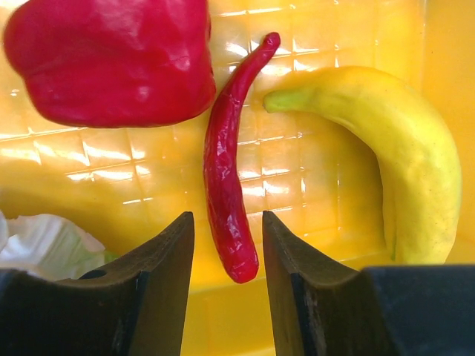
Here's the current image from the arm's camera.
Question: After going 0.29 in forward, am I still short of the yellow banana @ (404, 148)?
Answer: Yes.

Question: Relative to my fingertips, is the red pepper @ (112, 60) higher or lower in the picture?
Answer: Higher.

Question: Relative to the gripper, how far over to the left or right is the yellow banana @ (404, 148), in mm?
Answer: 85 mm right.

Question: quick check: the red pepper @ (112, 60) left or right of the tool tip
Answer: Left.

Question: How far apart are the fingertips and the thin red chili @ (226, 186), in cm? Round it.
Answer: 3 cm.

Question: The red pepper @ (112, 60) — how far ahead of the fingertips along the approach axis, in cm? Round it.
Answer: 3 cm.

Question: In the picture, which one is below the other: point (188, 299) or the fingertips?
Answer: Point (188, 299).

